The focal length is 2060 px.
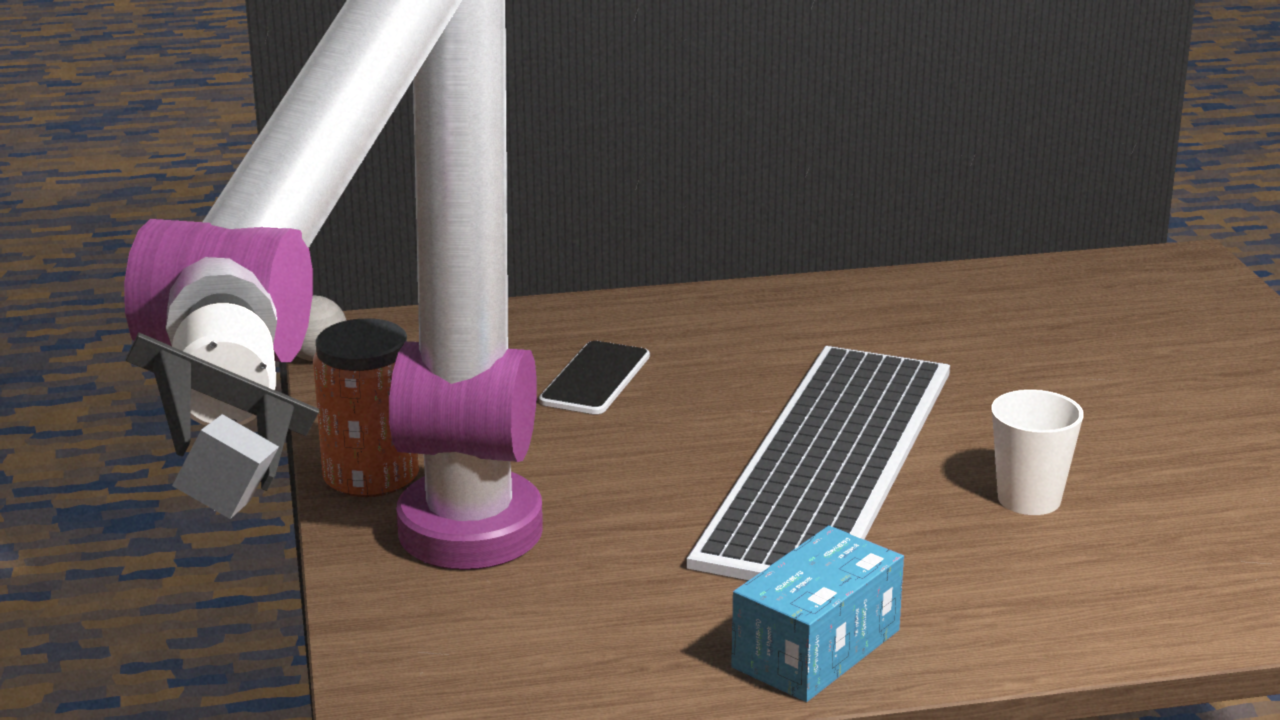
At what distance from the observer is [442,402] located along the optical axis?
1702mm

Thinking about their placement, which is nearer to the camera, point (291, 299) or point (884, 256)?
point (291, 299)

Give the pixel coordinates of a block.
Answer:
(225,466)

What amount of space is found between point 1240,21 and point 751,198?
3.619 metres

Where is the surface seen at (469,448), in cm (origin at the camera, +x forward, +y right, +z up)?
(171.7, -14.2, -7.4)

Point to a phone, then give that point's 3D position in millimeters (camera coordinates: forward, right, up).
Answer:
[594, 377], at (2059, -46, -18)

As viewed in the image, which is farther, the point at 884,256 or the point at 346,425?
the point at 884,256

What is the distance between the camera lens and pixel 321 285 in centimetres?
236.6

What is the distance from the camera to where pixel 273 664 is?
2.919 meters

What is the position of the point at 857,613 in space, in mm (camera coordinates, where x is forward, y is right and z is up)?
(1603, 169, -198)

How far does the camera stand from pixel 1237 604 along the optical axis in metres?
1.700

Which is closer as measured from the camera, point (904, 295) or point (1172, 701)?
point (1172, 701)

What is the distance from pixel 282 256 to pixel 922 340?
35.45 inches

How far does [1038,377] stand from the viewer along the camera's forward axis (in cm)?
207.2

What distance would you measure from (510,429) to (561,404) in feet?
1.040

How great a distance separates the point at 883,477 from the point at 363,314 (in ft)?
2.114

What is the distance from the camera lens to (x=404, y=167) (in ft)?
7.618

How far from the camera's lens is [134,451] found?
348.0 cm

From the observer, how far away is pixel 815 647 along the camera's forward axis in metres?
1.566
